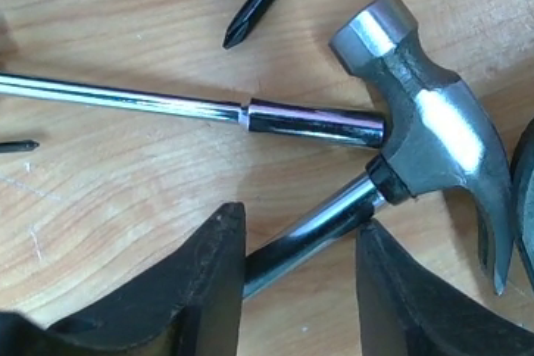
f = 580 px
Query: Scanning sideways across the image, starting from which edge, left or right, would the screwdriver at column 106, row 93 turn up later?
Result: right
Query: Suppose I mirror this picture across its vertical axis. Would the hammer at column 431, row 130 then appear on the right or left?
Result: left
Query: To move the view from the hammer at column 431, row 130 over to the screwdriver at column 106, row 93, should the frame pan right or left?
Result: left
